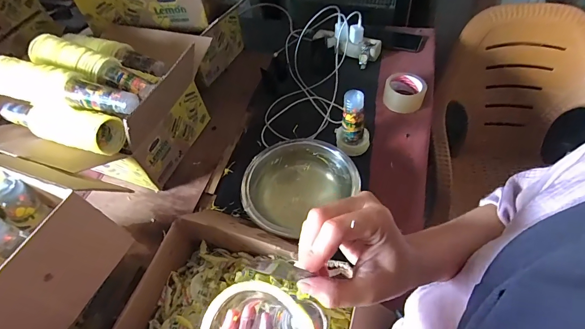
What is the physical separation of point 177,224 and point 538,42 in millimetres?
1247

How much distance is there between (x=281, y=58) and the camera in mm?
1026

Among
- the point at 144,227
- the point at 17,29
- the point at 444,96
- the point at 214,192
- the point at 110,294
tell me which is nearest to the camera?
the point at 110,294

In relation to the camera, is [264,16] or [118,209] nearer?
[118,209]

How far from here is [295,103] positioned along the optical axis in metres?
0.90

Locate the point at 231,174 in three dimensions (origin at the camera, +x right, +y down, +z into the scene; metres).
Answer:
(-0.143, 0.022, 0.785)

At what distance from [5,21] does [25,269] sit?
782mm

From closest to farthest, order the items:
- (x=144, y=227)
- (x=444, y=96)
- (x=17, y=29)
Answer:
(x=144, y=227) < (x=17, y=29) < (x=444, y=96)

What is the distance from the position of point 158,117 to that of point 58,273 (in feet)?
1.15

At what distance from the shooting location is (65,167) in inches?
22.34

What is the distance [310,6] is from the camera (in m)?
1.23

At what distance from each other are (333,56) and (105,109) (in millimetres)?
592

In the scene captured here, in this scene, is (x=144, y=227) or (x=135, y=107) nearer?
(x=135, y=107)

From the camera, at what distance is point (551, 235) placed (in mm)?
219

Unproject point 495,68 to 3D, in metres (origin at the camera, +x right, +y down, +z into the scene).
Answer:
(0.694, -0.327, 1.150)

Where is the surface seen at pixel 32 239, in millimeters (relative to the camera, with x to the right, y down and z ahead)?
(-328, 94, 423)

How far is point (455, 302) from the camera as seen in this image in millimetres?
281

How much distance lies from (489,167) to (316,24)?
0.85 m

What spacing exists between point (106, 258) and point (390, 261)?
1.363 ft

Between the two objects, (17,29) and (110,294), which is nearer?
(110,294)

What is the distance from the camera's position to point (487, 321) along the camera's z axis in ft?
0.73

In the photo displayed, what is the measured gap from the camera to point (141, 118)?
0.65 m

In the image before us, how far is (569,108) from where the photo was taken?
1141 mm
